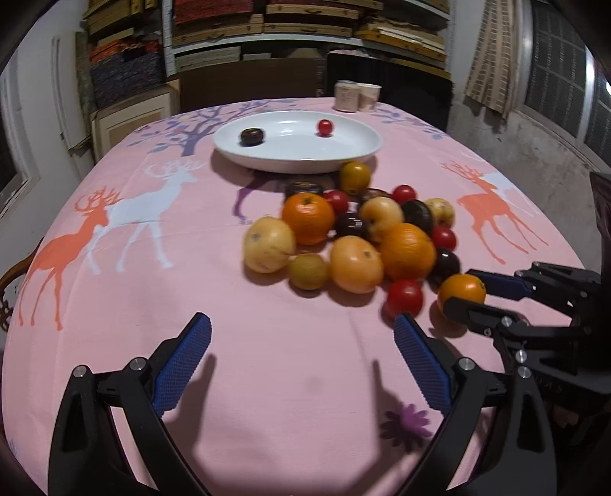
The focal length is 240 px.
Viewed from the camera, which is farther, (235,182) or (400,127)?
(400,127)

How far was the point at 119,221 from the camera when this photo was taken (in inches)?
8.57

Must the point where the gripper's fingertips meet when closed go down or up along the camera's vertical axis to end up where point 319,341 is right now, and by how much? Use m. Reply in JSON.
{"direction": "down", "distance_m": 0.024}

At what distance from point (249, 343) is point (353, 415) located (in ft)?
0.26

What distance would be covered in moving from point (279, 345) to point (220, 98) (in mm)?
1435

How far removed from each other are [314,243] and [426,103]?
1.72 meters

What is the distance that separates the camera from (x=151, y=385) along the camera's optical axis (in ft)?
0.19

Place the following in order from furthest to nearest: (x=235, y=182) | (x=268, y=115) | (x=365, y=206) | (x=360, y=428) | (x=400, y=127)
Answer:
(x=400, y=127)
(x=268, y=115)
(x=235, y=182)
(x=365, y=206)
(x=360, y=428)

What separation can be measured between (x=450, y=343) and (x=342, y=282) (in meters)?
0.10

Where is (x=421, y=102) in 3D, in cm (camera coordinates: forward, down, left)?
(124.2, -104.2, -83.3)

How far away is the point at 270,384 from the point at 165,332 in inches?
3.23

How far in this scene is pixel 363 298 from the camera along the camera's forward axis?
16.9cm

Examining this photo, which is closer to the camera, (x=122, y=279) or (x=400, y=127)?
(x=122, y=279)

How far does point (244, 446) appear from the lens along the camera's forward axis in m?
0.09

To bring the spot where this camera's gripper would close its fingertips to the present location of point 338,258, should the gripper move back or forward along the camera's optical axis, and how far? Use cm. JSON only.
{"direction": "forward", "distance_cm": 2.8}

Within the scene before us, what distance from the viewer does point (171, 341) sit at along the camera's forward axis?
3.20 inches

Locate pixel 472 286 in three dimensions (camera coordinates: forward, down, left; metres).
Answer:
(0.130, 0.024, -0.118)

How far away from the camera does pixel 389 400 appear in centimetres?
11.4

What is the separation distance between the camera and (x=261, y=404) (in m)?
0.11

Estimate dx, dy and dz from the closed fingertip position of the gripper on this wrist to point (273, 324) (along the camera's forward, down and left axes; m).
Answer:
(0.022, 0.015, 0.019)

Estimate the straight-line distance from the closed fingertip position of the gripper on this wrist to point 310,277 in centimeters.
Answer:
3.7

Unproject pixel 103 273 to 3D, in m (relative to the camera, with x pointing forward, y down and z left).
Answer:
(0.165, 0.021, 0.191)

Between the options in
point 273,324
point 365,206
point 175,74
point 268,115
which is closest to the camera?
point 273,324

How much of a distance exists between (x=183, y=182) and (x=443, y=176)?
395 millimetres

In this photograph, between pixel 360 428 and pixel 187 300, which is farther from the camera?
pixel 187 300

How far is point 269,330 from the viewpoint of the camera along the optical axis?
5.88 inches

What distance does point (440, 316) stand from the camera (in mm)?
156
